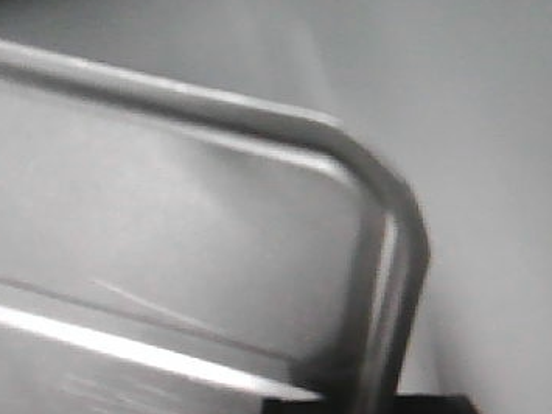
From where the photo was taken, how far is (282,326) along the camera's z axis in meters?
0.14

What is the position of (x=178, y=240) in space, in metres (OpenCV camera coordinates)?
(-0.018, 0.006, 0.141)

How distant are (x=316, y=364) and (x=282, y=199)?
0.106ft

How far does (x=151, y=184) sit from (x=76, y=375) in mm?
43

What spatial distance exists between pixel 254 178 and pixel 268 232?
1.2cm

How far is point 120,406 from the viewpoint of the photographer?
0.15 m

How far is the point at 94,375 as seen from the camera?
0.15 metres

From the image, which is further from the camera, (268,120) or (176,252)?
(176,252)

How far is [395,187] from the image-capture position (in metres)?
0.12

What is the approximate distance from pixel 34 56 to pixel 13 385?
65 millimetres

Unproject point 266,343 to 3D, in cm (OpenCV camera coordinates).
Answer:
(-0.2, 2.6, 14.4)

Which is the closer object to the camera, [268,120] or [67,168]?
[268,120]

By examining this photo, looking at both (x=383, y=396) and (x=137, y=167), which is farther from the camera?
(x=137, y=167)

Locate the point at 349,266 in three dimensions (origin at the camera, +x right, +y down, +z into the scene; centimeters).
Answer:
(1.2, 1.0, 12.7)

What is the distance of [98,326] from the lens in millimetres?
150

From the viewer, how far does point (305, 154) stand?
117mm

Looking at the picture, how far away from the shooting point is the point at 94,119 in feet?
0.44

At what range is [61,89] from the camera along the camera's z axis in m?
0.13

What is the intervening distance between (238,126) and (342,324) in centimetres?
3.8

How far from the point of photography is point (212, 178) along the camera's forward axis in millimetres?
133
